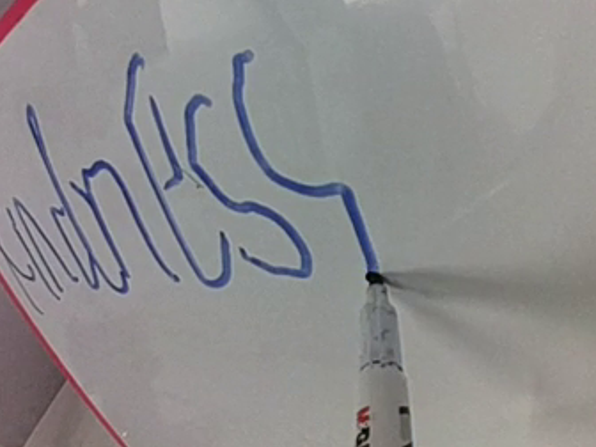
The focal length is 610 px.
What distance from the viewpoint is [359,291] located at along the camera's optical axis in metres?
0.150

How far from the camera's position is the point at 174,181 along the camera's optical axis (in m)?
0.166

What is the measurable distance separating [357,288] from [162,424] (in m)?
0.158

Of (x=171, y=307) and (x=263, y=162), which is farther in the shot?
(x=171, y=307)

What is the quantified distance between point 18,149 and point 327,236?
0.129 meters

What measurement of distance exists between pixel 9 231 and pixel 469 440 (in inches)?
7.99

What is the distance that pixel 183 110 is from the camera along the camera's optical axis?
149 mm

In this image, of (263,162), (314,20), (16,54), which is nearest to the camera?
(314,20)

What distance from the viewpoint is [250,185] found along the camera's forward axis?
0.151 meters

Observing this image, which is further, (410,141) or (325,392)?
(325,392)

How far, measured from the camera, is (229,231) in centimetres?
16.4

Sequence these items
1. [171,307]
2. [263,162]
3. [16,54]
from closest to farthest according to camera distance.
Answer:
1. [263,162]
2. [16,54]
3. [171,307]

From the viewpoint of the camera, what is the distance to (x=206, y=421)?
238mm

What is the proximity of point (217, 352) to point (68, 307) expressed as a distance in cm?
8.9

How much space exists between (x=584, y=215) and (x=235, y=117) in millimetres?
80

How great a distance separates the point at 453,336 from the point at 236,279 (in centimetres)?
6.4

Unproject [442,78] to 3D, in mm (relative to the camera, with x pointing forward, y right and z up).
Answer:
(109, 27, 27)

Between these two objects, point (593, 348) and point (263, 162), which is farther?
point (263, 162)

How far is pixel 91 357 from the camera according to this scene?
268 millimetres

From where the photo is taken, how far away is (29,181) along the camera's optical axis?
0.216 metres

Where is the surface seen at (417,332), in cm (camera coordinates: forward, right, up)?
(14.7, 2.9, -2.7)

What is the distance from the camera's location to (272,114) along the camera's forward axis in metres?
0.134

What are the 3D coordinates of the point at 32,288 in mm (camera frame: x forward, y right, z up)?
(267, -123, -31)
